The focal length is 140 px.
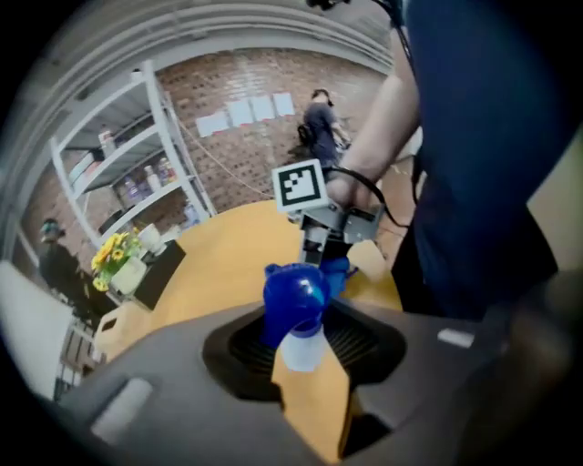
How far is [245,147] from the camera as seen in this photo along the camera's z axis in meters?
1.341

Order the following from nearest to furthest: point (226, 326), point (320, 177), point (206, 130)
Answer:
point (226, 326) < point (320, 177) < point (206, 130)

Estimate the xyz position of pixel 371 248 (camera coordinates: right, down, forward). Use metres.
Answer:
(0.161, 0.038, 0.279)

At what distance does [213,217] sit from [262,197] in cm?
106.3

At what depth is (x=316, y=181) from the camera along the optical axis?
0.535 ft

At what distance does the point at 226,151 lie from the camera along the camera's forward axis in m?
1.257

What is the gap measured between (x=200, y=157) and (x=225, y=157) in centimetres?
25.9

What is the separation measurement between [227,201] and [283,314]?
1.656 m

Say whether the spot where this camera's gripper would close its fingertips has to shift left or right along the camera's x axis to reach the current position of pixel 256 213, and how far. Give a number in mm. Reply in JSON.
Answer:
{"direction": "left", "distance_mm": 183}

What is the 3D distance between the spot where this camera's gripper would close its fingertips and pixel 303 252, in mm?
72

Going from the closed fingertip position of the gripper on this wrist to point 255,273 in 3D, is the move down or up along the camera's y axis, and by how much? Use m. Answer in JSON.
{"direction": "down", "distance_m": 0.047}

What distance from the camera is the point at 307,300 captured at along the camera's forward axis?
0.078 meters

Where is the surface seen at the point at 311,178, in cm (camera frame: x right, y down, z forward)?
(1.8, -6.5, 16.5)

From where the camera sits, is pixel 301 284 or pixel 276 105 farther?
pixel 276 105

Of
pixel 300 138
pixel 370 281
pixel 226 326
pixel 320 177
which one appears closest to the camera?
pixel 226 326

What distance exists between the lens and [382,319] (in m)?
0.064

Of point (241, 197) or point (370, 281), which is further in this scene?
point (241, 197)

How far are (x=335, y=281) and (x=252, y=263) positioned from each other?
0.220 metres

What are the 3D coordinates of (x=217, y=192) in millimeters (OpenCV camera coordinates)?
(-892, -428, 1375)

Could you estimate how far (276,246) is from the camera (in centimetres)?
36.7

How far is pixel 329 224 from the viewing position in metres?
0.164

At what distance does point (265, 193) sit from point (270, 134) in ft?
2.375

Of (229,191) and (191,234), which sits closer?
(191,234)

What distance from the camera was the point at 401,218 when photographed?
1.375m

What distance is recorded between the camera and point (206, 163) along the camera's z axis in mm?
1200

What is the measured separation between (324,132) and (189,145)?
1.450 meters

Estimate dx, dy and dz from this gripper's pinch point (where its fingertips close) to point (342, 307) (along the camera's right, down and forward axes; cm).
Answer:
(2.5, 0.3, -1.9)
